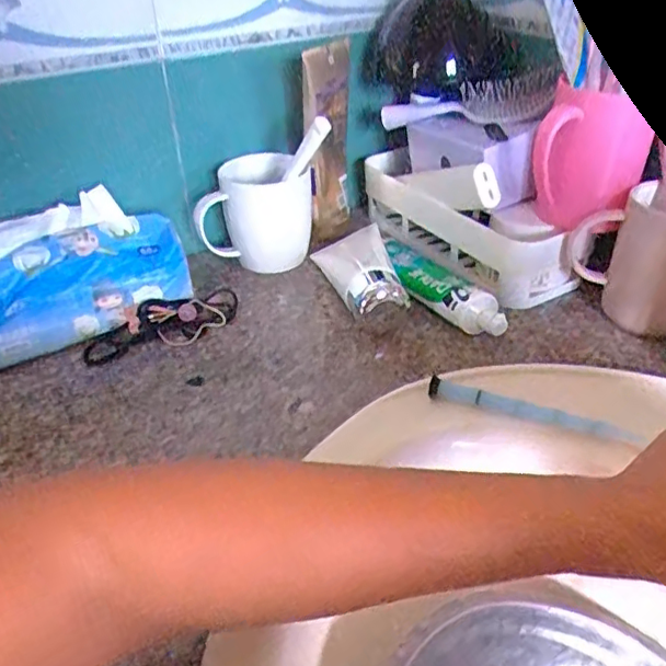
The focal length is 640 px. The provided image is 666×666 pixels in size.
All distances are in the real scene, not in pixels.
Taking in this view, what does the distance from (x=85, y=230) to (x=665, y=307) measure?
1.550 ft

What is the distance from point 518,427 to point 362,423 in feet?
0.337

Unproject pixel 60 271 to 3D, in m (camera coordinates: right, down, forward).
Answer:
(-0.222, -0.050, 0.518)

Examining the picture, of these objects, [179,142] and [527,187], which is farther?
[179,142]

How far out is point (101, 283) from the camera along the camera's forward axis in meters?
0.541

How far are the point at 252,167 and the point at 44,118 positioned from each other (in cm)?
20.2

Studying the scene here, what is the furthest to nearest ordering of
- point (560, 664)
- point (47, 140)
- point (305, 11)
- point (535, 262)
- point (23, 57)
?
point (47, 140)
point (305, 11)
point (535, 262)
point (23, 57)
point (560, 664)

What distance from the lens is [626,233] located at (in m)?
0.499

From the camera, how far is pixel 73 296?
53.3 centimetres

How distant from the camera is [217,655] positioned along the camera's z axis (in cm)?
31.6

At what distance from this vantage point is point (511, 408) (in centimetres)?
42.3

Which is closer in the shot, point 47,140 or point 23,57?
point 23,57

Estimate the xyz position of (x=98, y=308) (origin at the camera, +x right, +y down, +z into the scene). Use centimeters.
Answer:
(-19.8, -2.1, 53.7)

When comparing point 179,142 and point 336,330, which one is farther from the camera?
point 179,142

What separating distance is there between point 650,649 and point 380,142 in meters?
0.512

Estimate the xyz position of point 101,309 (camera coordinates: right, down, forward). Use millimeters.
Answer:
(-196, -20, 538)

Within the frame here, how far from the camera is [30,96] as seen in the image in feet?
1.820

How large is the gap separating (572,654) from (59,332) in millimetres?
449

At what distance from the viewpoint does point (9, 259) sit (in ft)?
1.651

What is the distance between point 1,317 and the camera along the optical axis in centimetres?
51.2

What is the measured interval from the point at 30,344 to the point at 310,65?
332 mm

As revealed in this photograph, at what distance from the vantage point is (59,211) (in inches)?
21.03

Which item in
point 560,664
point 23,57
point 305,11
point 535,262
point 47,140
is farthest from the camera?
point 47,140
